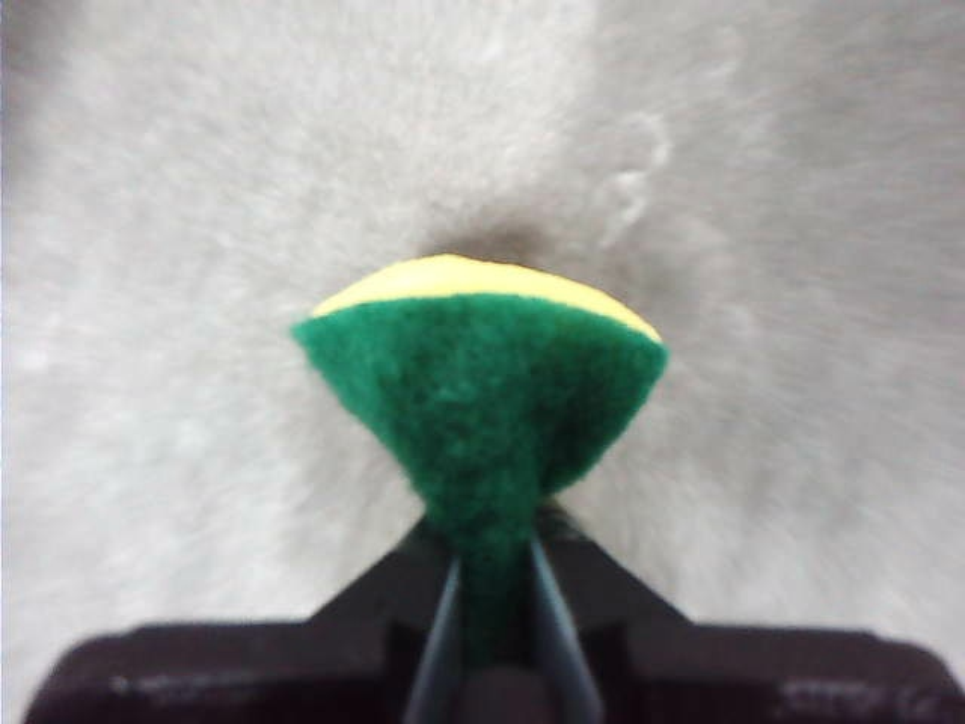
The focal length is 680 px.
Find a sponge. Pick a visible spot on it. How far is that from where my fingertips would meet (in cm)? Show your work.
Where the fingertips would meet: at (493, 491), depth ≈ 13.4 cm
Sponge: at (483, 392), depth ≈ 9.9 cm
Ahead = object depth - fingertip depth = 9.9 - 13.4 = -3.5 cm
Right of the fingertips ≈ -0.2 cm
Down from the fingertips ≈ -2.1 cm
Straight-line distance = √(ahead² + right² + down²) = √((-3.5)² + (-0.2)² + (-2.1)²) = 4.1 cm
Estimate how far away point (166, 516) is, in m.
0.153
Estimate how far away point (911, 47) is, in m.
0.140
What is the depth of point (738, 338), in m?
0.146
